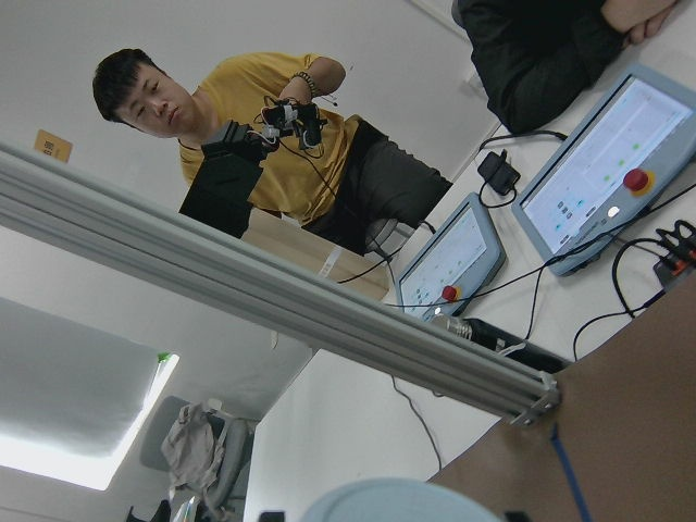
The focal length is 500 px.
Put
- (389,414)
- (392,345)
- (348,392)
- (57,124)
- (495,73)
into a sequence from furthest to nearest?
1. (57,124)
2. (348,392)
3. (389,414)
4. (495,73)
5. (392,345)

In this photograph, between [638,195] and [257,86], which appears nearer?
[638,195]

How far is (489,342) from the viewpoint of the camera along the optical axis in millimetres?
615

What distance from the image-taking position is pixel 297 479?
132.1 cm

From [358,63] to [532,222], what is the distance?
1605mm

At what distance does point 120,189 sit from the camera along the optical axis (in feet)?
1.333

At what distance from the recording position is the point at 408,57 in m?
2.208

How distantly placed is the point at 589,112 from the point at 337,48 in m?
1.576

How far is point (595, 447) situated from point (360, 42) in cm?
201.2

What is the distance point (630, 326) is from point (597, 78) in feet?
1.748

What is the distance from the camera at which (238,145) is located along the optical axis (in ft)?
3.452

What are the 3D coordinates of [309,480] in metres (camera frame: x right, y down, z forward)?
(-0.100, 0.552, 1.257)

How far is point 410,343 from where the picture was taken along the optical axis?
0.502 metres

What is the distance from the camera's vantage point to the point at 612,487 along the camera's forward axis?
0.478 metres

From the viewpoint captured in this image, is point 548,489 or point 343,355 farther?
point 548,489

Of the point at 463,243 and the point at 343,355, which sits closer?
the point at 343,355

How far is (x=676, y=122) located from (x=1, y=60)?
254.0 centimetres

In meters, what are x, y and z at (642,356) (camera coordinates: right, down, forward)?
(0.294, 0.097, 0.505)

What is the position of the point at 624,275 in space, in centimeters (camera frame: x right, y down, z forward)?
(37.4, 2.2, 68.3)

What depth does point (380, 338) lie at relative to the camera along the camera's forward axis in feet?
1.611

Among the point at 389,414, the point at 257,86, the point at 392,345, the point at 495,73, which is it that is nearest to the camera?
the point at 392,345

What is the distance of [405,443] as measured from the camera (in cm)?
97.3

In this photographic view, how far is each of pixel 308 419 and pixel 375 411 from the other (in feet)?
1.194
